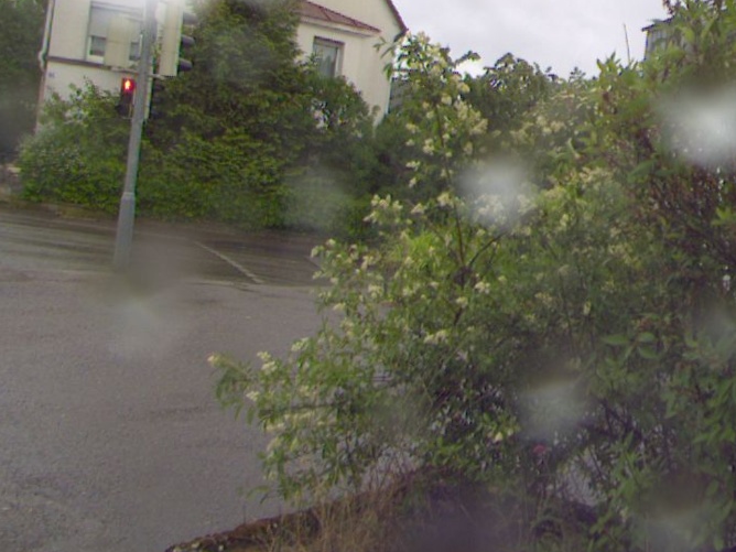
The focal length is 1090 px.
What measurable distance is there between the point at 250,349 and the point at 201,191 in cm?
1748

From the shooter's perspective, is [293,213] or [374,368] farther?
[293,213]

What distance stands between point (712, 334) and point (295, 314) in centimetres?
839

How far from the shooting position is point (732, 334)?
8.12ft

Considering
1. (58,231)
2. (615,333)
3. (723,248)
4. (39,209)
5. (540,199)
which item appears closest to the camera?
(723,248)

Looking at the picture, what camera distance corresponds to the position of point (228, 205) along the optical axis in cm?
2543

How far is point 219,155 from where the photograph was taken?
82.9ft

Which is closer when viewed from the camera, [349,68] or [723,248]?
[723,248]

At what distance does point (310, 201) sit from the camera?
2554 cm

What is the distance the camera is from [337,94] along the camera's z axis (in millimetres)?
25434

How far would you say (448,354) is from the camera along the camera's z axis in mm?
8944

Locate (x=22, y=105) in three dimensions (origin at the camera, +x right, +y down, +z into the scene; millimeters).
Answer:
(-9189, -4566, 32169)

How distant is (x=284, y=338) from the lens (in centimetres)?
902

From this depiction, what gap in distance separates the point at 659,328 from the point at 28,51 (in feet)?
103

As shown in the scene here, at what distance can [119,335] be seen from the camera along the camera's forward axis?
8.45 meters

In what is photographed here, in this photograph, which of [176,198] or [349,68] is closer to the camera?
[176,198]

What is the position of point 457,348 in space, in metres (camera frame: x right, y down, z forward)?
(0.76, 0.59, 9.16)

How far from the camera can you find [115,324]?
8961 mm

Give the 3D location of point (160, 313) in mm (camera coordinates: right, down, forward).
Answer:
(-1710, 292, 9930)

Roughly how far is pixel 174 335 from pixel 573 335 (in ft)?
19.7

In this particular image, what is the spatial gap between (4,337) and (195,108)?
18281mm

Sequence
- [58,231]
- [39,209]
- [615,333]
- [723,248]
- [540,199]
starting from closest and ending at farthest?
1. [723,248]
2. [615,333]
3. [540,199]
4. [58,231]
5. [39,209]

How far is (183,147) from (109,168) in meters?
1.55
